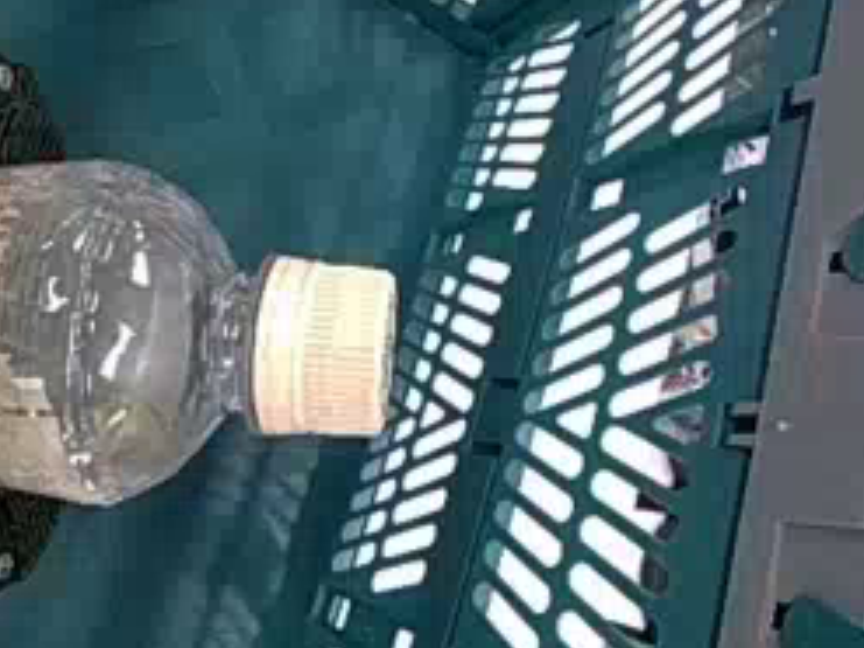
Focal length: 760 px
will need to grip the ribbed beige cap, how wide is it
About 0.025 meters
